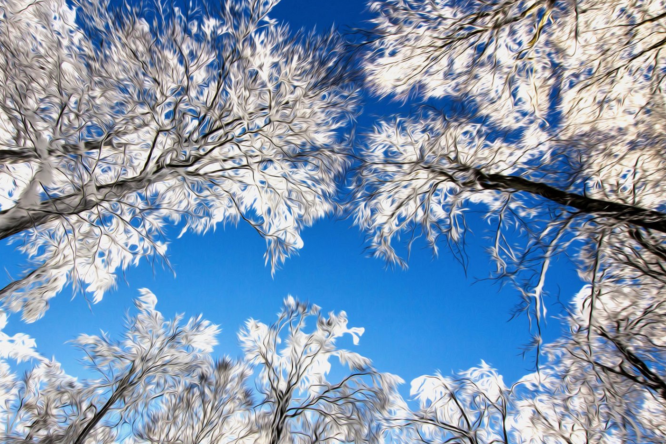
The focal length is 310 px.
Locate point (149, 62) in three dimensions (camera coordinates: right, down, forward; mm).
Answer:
(-2976, -2520, 4696)

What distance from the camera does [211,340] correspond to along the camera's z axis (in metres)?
7.59

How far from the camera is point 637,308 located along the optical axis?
6599mm

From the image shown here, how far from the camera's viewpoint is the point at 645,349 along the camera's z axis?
6.32 metres

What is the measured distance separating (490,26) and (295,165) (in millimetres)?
3588

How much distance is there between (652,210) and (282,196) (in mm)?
4809

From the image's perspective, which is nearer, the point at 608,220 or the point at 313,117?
the point at 608,220

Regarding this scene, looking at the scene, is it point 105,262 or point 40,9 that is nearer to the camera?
point 40,9

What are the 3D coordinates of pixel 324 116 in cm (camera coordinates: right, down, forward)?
(-26, -186, 575)

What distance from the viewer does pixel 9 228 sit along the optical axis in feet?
10.4

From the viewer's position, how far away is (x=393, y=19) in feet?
17.6

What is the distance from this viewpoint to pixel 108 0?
4268 millimetres

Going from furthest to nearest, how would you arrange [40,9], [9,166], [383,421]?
1. [383,421]
2. [9,166]
3. [40,9]

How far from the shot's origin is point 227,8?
4925mm

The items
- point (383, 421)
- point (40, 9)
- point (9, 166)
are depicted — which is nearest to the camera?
point (40, 9)

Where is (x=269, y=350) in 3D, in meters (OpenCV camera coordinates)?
(-1.58, 2.99, 6.96)

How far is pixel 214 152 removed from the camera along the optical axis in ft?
17.4

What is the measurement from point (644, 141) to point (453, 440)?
5.95 metres

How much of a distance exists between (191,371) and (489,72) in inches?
342

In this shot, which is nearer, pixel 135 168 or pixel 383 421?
pixel 135 168

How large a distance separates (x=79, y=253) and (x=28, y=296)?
162cm

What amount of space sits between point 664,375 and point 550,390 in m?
1.79

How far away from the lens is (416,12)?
5.35 m
